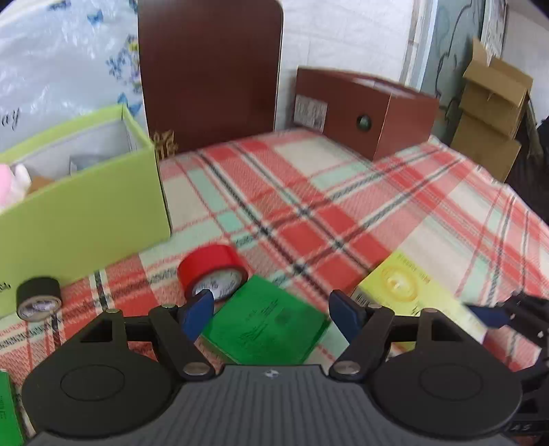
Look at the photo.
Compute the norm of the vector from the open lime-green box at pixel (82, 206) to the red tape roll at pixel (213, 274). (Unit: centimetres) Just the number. 10.1
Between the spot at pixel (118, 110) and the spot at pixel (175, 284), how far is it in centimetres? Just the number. 21.3
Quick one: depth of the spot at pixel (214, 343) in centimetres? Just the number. 13.1
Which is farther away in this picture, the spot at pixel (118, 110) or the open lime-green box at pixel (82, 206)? spot at pixel (118, 110)
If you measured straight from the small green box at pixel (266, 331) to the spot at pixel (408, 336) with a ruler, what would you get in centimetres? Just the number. 7.9
